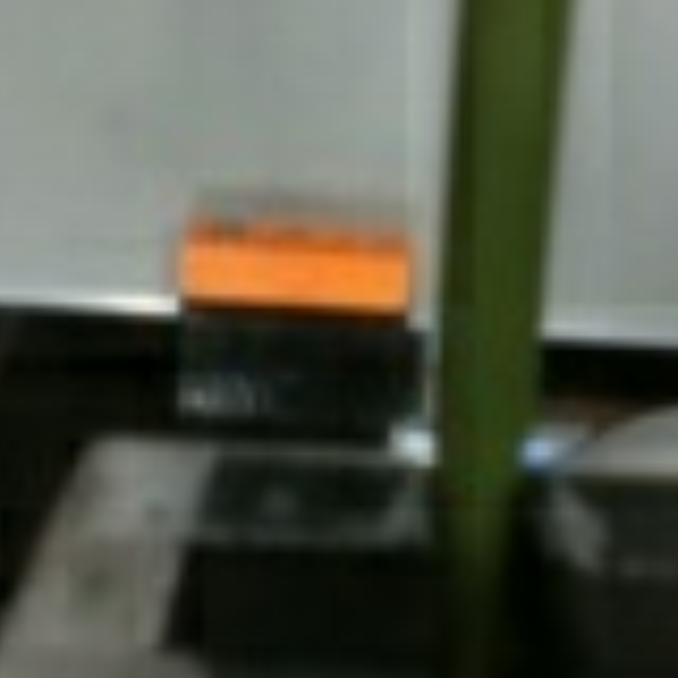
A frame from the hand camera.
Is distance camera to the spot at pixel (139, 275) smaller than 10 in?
No
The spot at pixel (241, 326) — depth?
13.1 in
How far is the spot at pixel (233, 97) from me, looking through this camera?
12.5 in
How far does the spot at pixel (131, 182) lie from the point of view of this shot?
13.0 in
